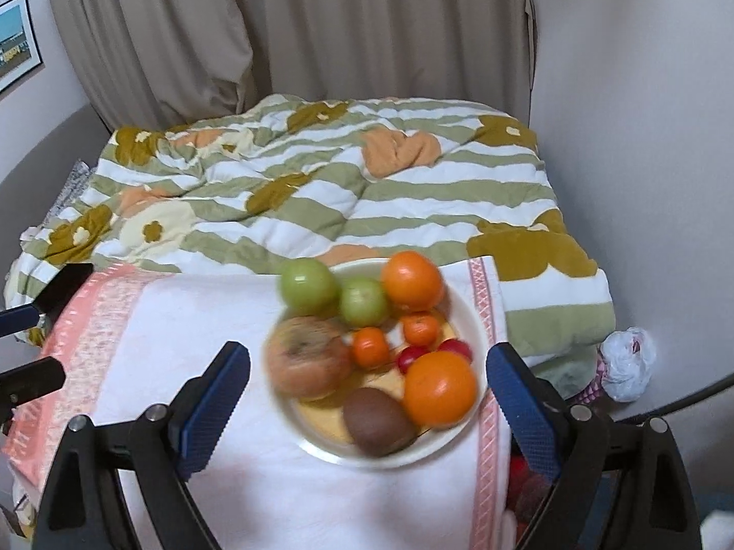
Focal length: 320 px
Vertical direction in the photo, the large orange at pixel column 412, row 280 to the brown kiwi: down.
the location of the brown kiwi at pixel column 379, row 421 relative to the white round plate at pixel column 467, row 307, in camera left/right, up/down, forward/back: 0.084 metres to the left, 0.074 metres down and 0.069 metres back
